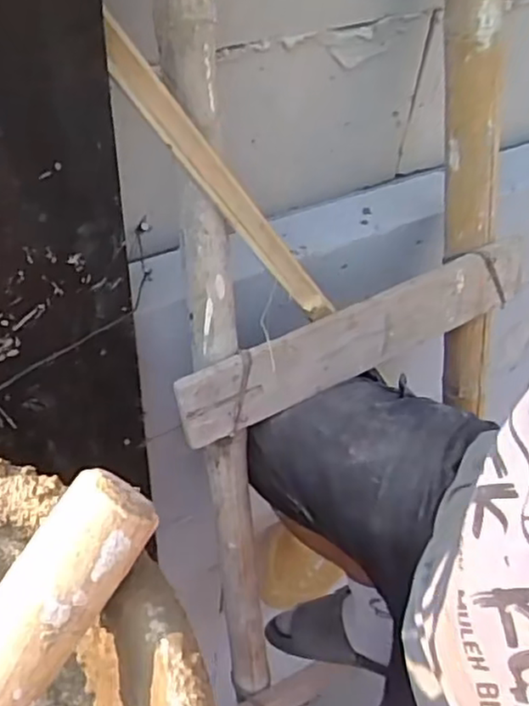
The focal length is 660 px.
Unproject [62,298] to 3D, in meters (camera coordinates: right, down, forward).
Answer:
(-0.170, -0.046, 0.549)

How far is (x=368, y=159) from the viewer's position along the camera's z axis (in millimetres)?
817

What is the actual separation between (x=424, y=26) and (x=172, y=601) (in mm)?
690

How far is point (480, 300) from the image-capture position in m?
0.741

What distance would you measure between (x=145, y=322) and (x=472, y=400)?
41.5cm

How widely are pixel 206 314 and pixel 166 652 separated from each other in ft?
1.298

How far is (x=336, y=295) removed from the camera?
0.791m

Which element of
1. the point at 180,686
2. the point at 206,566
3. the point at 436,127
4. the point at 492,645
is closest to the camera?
the point at 180,686

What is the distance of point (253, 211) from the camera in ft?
1.871

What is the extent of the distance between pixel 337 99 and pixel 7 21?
416 millimetres

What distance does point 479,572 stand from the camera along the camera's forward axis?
1.147 ft

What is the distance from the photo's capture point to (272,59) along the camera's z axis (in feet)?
2.135

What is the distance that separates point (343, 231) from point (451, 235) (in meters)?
0.119

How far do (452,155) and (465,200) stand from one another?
0.169ft

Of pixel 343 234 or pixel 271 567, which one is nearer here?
pixel 343 234

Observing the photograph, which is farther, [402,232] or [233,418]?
[402,232]

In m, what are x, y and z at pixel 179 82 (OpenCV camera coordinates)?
(-0.067, -0.212, 0.522)

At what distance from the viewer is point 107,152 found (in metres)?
0.490

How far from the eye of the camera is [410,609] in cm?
55.2

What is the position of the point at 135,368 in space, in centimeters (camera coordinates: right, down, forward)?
(-12.9, 1.6, 65.3)

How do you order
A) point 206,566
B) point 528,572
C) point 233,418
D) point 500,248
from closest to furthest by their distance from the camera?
point 528,572 < point 233,418 < point 500,248 < point 206,566

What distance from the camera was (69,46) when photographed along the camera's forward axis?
42.5cm

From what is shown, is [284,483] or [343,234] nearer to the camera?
[284,483]
